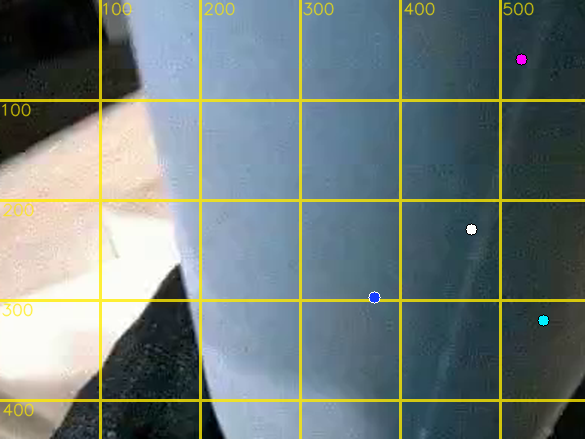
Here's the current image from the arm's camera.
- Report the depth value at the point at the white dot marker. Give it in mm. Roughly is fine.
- Roughly 45 millimeters from the viewpoint.
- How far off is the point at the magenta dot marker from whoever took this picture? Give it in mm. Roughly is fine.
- It's roughly 38 millimeters from the lens.
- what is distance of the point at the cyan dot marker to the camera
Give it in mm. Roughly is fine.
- It's about 53 millimeters away.
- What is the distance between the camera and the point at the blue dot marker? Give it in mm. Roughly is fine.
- Maybe 50 millimeters.
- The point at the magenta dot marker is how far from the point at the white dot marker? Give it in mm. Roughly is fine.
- Roughly 14 millimeters in a straight line.
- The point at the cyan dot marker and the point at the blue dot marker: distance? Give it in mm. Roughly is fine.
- Close to 16 millimeters.
